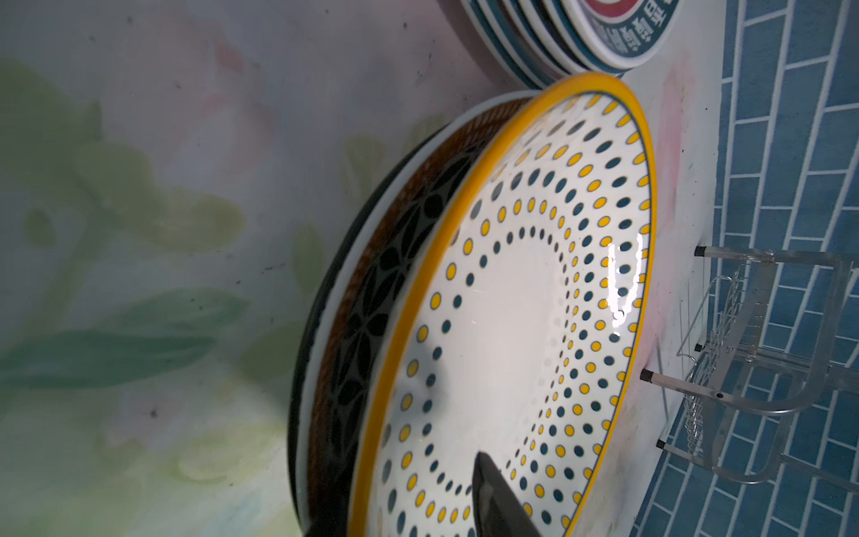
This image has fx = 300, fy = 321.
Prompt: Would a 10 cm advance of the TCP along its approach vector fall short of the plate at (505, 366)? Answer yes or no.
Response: No

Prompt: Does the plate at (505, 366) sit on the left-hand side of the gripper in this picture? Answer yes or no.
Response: No

